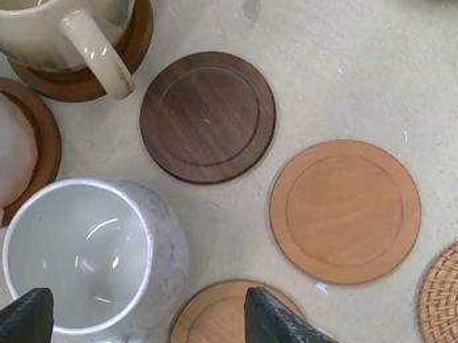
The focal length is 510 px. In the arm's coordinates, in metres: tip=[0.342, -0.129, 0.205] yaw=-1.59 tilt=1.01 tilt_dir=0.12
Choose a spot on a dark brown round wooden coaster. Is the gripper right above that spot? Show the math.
Dark brown round wooden coaster: pixel (209, 112)
Spot straight below the gripper: (219, 300)
Error right in the picture ≈ -0.004 m
Error up in the picture ≈ 0.121 m
Picture right, in the arm's axes = (cos(yaw), sin(yaw)) = (cos(-1.59), sin(-1.59)) = (-0.019, -1.000)
Picture up, in the arm's axes = (-sin(yaw), cos(yaw)) = (1.000, -0.019)
Move = error right × picture right + error up × picture up = -0.004 × (-0.019, -1.000) + 0.121 × (1.000, -0.019) = (0.121, 0.002) m
New position = tip + move = (0.342, -0.129) + (0.121, 0.002) = (0.463, -0.127) m
Distance to move = √(0.121² + 0.002²) = 0.121 m
Lined up (within 0.02 m)? 0.121 ≥ 0.02, so no
